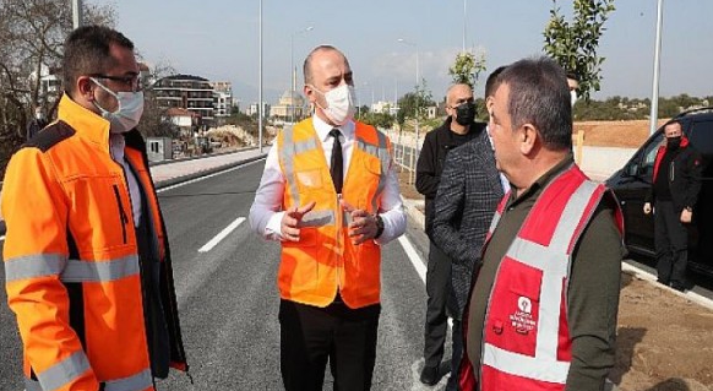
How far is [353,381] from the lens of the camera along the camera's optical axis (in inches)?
114

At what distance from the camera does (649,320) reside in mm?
5721

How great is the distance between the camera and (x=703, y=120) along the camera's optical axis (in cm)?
749

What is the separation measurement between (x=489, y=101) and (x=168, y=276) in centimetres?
146

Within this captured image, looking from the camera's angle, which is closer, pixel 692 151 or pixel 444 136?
pixel 444 136

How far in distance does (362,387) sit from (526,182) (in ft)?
4.82

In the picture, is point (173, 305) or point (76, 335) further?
point (173, 305)

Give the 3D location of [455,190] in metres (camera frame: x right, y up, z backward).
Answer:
(0.54, 0.03, -3.30)

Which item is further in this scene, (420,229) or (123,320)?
(420,229)

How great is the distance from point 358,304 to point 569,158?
1.30 meters

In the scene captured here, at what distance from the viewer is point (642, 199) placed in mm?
8505

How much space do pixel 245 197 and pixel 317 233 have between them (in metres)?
14.4

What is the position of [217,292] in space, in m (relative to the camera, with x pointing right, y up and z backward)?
(-1.58, -1.10, -6.84)

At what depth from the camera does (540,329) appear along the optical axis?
5.87 ft

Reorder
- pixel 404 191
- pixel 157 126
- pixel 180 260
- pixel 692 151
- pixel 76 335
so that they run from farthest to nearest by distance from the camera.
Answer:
pixel 157 126 → pixel 404 191 → pixel 180 260 → pixel 692 151 → pixel 76 335

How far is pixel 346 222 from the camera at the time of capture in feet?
9.24

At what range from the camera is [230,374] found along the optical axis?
4428 millimetres

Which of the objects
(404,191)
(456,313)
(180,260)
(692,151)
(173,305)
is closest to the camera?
(173,305)

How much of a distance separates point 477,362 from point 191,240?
28.2 ft

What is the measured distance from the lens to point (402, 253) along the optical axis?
360 inches

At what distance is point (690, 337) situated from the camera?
5246 mm

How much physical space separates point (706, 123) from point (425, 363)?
5.22 metres
